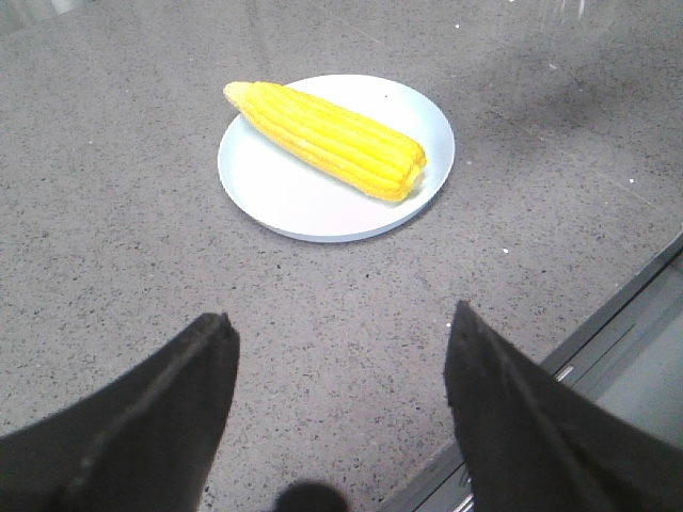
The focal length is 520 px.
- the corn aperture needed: 2 inches
